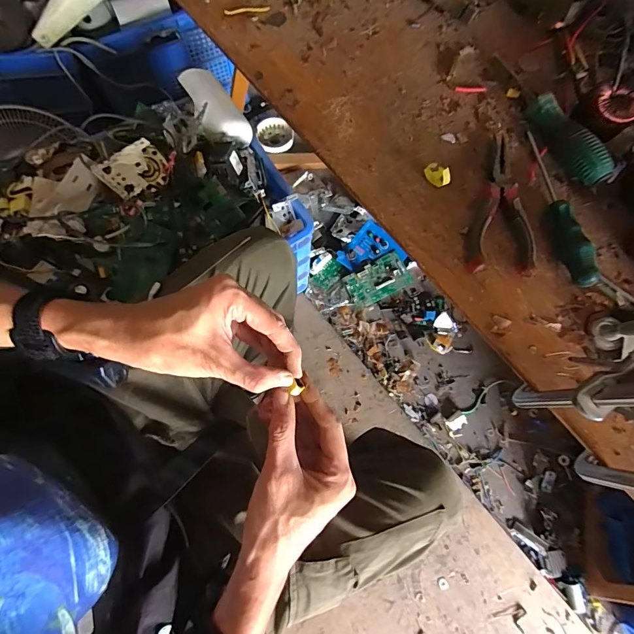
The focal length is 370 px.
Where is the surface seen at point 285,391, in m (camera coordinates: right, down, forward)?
(-0.025, 0.059, 0.294)

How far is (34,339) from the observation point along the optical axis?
0.909ft

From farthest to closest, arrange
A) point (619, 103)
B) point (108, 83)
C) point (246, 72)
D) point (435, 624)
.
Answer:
point (108, 83) → point (435, 624) → point (246, 72) → point (619, 103)

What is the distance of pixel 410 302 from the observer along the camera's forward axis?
110.8cm

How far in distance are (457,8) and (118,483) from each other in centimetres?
64.7

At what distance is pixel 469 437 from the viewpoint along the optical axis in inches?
40.23

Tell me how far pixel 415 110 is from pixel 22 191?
0.61 m

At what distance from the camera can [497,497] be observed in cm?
98.7

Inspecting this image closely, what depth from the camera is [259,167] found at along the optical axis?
0.80 meters

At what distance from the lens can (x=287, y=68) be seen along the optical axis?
43.1 centimetres

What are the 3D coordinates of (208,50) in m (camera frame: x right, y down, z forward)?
(-0.315, -0.777, 1.079)

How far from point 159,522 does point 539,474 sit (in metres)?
1.00

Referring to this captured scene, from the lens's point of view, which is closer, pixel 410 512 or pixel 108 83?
pixel 410 512

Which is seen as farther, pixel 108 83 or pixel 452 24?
pixel 108 83

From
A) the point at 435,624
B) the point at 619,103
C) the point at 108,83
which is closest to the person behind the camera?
the point at 619,103

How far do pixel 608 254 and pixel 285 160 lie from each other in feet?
3.41

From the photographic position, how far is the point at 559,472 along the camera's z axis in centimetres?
102.2

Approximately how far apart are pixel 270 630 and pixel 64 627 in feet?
0.77

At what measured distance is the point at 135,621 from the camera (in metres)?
0.32

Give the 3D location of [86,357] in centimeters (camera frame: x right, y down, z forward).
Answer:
(-19.8, 3.5, 31.8)

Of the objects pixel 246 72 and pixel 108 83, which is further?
pixel 108 83

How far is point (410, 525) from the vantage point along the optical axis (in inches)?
17.42

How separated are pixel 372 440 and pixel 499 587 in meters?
0.69
